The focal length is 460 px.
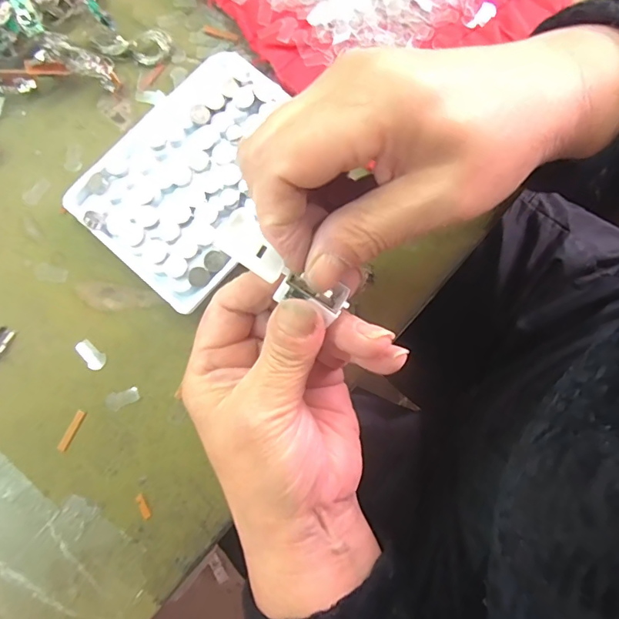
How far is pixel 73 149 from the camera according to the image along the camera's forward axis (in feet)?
0.870

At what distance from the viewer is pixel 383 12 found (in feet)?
0.902

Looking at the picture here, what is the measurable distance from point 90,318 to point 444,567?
269 mm

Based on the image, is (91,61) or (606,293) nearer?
(91,61)

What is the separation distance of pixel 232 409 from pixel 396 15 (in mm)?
250

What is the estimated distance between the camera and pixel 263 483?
0.179 metres

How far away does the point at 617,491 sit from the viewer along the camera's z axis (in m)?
0.150

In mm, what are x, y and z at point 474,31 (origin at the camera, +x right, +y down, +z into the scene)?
(101, -170, 280)

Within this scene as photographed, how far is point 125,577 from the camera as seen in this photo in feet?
0.732

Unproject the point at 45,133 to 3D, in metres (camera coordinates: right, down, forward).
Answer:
(-0.154, -0.103, 0.267)

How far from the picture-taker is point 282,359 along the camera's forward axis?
0.173m

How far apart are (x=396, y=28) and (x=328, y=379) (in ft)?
0.700

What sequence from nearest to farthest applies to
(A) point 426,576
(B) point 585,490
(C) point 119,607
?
(B) point 585,490
(C) point 119,607
(A) point 426,576

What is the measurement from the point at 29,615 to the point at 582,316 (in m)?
0.397

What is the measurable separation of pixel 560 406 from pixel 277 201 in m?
0.148

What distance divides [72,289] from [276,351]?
14.2 cm

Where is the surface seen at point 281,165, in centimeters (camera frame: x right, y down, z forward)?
(-0.9, -4.6, 14.4)

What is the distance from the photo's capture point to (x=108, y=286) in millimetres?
250

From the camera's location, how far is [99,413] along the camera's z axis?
0.784 ft

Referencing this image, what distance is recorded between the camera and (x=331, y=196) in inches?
6.61

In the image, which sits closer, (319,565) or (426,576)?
(319,565)

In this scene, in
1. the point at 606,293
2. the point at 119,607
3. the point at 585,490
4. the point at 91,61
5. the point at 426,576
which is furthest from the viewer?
the point at 606,293

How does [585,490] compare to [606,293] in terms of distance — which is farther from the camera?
[606,293]
